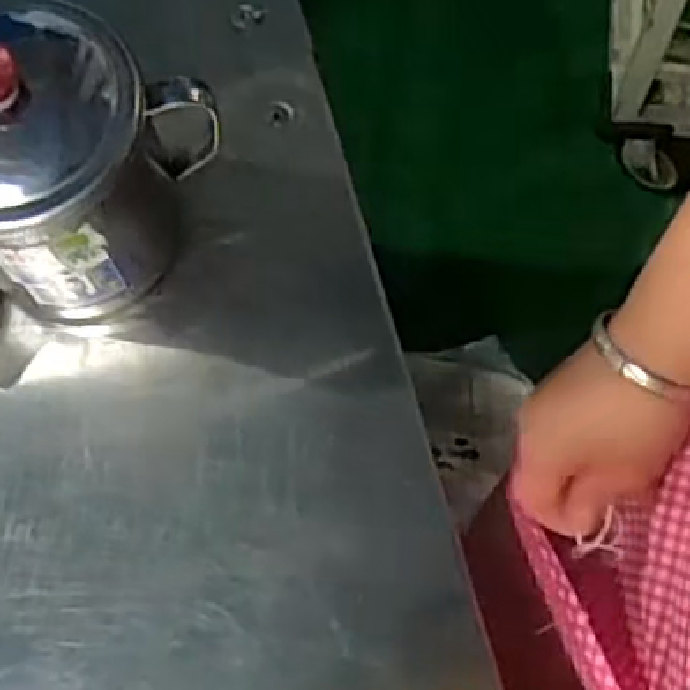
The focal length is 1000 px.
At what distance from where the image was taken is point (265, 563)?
0.418m

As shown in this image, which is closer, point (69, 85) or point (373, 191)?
point (69, 85)

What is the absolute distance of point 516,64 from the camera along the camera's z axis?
4.789 feet

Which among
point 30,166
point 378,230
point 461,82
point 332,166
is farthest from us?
point 461,82

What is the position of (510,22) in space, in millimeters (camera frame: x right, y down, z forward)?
(242, -470, 1486)

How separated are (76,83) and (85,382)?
127 mm

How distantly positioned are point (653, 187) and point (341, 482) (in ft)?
3.268

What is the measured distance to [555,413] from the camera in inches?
16.07

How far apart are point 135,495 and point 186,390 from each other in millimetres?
51

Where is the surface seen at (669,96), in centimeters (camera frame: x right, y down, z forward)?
(37.0, -28.3, 116.0)

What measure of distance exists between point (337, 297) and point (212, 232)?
0.218 ft

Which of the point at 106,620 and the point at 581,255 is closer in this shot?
the point at 106,620

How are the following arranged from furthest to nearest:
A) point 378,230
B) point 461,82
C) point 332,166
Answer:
point 461,82 > point 378,230 > point 332,166

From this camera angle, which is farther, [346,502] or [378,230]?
[378,230]

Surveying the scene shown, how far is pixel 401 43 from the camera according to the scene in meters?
1.467

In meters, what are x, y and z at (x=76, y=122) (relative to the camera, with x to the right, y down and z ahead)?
(-0.108, -0.089, 0.405)

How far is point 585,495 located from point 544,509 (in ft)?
0.064

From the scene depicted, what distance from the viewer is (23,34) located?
40.0 cm

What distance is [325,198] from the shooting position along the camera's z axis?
0.480m

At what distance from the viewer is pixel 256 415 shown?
44.0 centimetres

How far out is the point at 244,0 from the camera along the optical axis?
1.690 feet

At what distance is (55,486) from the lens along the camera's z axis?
43.2cm

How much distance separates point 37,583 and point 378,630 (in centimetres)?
14.6
